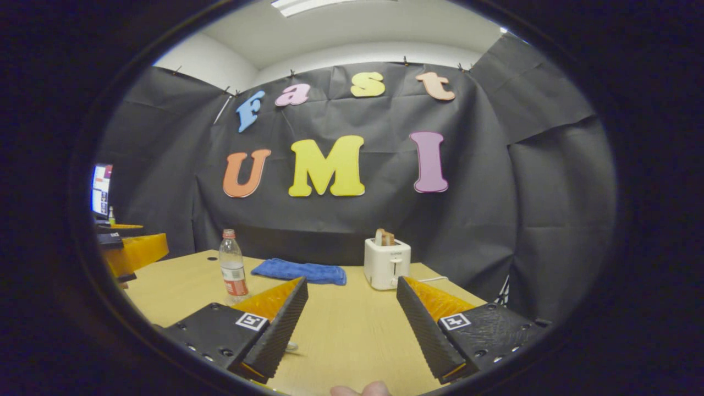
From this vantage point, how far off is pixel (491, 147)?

0.606 metres.

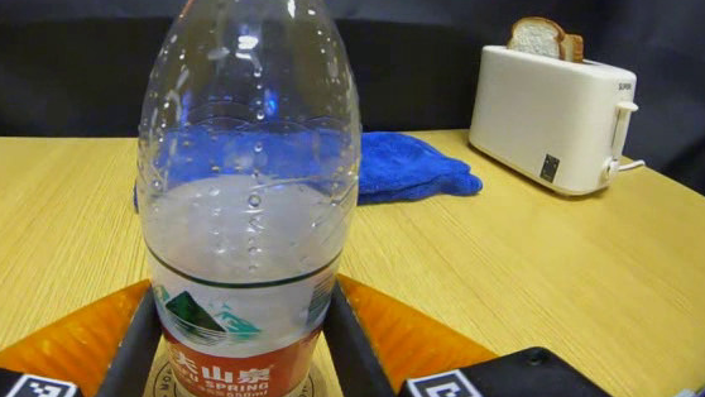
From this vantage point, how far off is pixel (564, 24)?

0.549 metres.

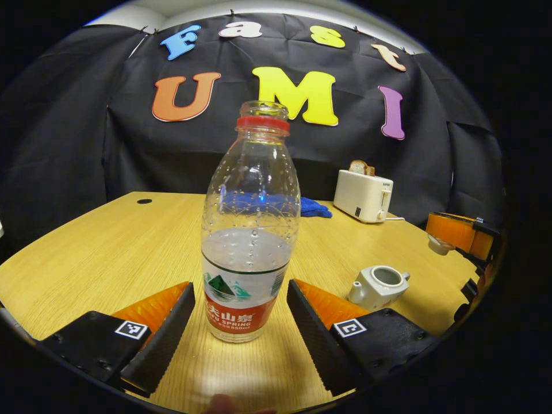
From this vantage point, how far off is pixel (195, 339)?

0.118 metres.

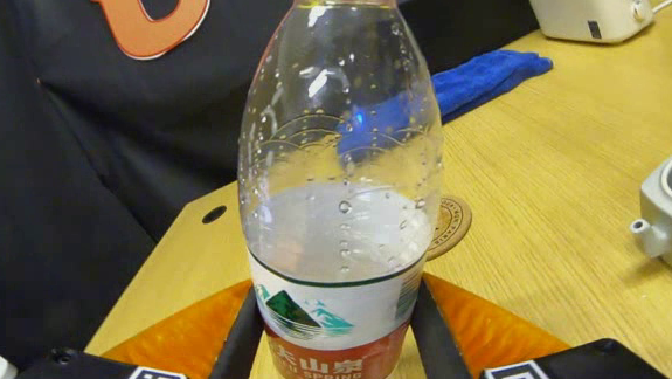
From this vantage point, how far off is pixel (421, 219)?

0.106 metres.

